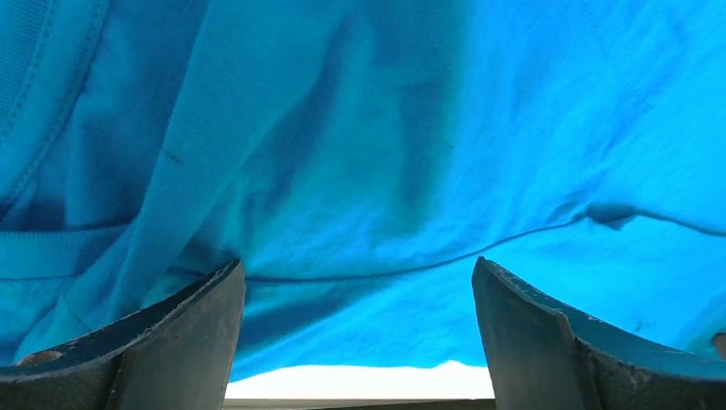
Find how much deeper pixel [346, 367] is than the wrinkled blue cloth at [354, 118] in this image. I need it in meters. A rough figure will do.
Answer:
approx. 0.08 m
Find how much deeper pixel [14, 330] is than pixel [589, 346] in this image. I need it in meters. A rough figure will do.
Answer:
approx. 0.06 m
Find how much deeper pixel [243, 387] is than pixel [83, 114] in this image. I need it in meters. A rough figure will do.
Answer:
approx. 0.09 m
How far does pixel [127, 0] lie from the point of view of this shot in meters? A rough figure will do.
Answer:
approx. 0.10 m
